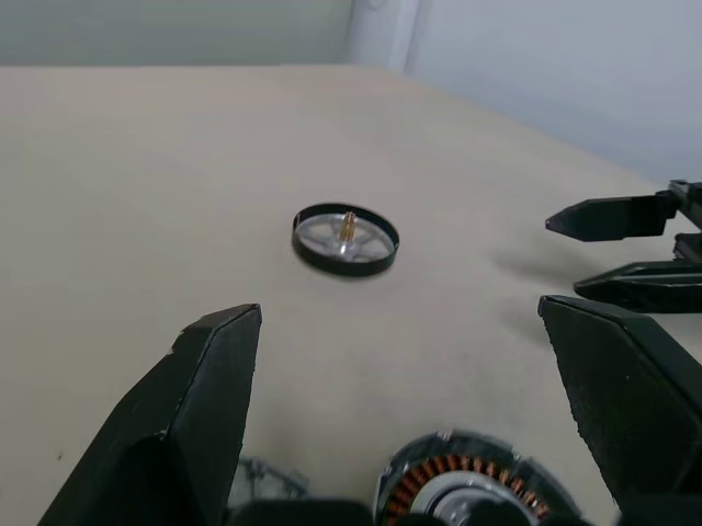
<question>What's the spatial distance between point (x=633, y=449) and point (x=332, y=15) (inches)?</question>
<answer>43.7 in.</answer>
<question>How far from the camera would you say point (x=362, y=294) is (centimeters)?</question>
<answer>29.1 cm.</answer>
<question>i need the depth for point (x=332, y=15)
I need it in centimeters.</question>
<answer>99.6 cm.</answer>
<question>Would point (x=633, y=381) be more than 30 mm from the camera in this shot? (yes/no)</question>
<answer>Yes.</answer>
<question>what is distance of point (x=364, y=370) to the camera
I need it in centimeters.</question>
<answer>23.8 cm.</answer>
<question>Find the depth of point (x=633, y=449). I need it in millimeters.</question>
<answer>69 mm.</answer>
